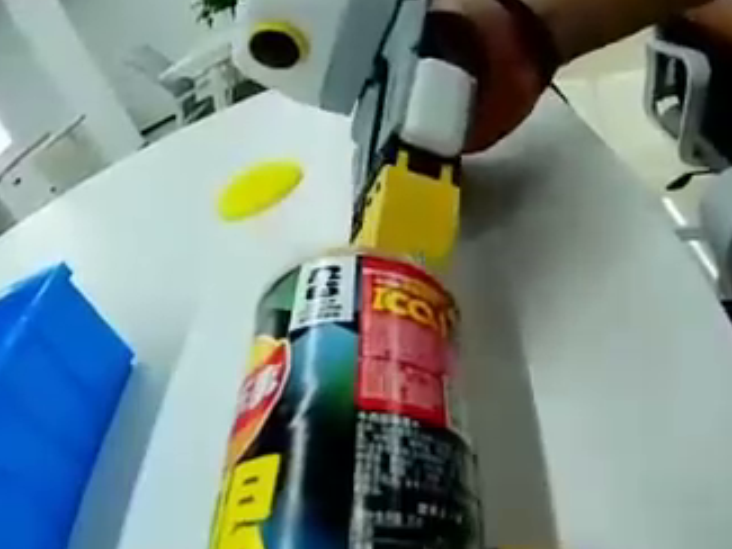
depth order the spot at x=93, y=124 vs the spot at x=566, y=329 - farther - the spot at x=93, y=124
the spot at x=75, y=34 depth from viewpoint - 338.9 cm
the spot at x=140, y=516 distance to camera - 16.6 cm
depth at the spot at x=363, y=361 - 10.4 cm
depth to the spot at x=79, y=142 - 344.4 cm
the spot at x=593, y=210 distance to camera - 21.6 cm
the spot at x=93, y=124 / the spot at x=566, y=329 distance - 438.9 cm
